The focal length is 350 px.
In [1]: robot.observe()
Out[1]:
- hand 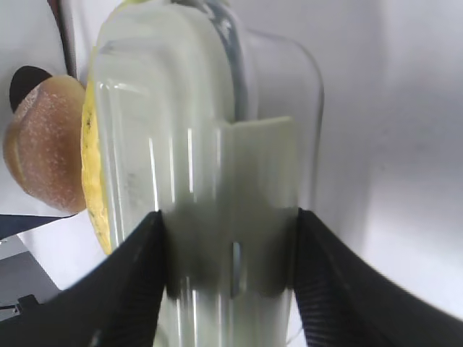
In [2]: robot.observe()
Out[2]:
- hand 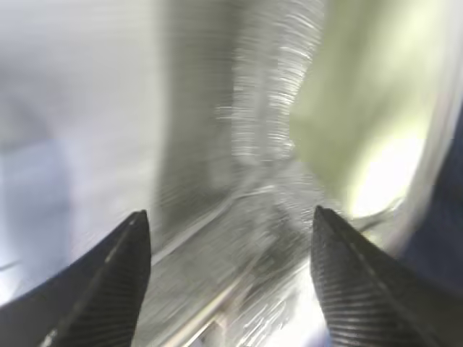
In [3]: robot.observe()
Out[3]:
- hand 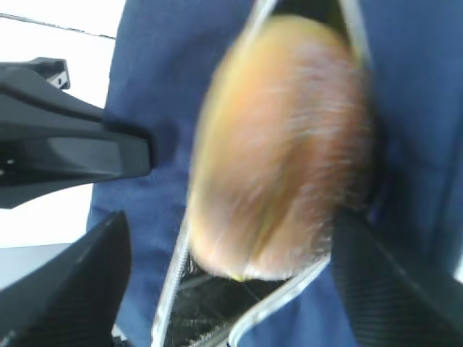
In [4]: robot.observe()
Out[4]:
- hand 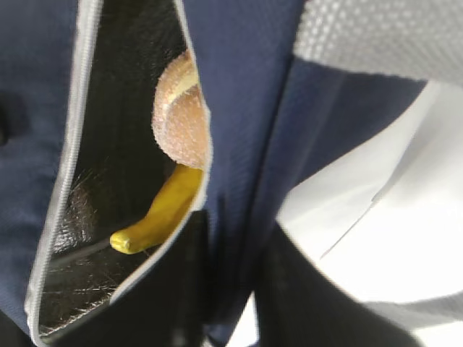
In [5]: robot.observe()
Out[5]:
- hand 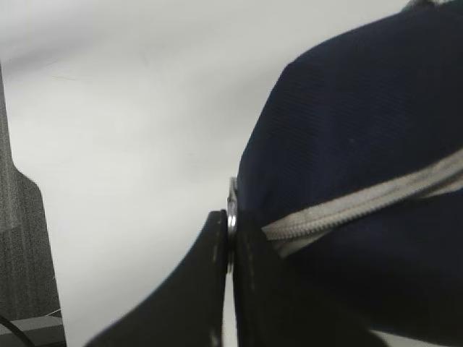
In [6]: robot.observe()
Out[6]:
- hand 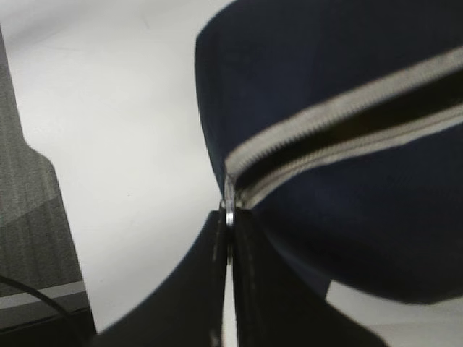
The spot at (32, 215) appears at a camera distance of 125.5 centimeters.
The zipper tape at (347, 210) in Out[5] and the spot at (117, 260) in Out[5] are 28.3 centimeters apart.
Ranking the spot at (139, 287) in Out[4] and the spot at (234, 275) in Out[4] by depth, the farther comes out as the spot at (234, 275) in Out[4].
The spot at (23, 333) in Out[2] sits 5.9 centimeters from the camera.
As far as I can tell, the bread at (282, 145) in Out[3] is 10.8 centimeters from the camera.
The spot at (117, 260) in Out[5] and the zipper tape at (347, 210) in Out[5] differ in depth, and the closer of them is the zipper tape at (347, 210) in Out[5].
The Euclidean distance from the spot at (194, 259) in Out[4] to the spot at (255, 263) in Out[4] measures 2.0 centimeters.
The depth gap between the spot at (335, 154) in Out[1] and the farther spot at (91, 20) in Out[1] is 12.9 centimeters.
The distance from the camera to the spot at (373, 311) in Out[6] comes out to 25.8 centimeters.
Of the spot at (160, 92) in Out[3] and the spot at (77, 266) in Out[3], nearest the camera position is the spot at (77, 266) in Out[3].
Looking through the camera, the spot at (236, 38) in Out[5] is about 49.0 centimeters away.
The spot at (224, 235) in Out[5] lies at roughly 9.9 centimeters from the camera.
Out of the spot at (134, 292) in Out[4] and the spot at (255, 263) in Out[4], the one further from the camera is the spot at (255, 263) in Out[4].
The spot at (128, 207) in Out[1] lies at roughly 13.1 centimeters from the camera.
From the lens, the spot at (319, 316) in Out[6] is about 6.4 centimeters away.
